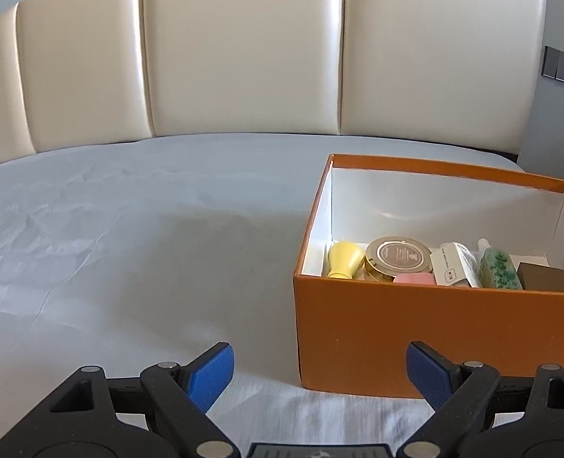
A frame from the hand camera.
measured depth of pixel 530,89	61.2 cm
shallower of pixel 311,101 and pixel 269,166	Pixel 269,166
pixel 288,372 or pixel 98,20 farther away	Pixel 98,20
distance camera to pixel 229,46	69.4 cm
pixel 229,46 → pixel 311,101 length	22.3 cm
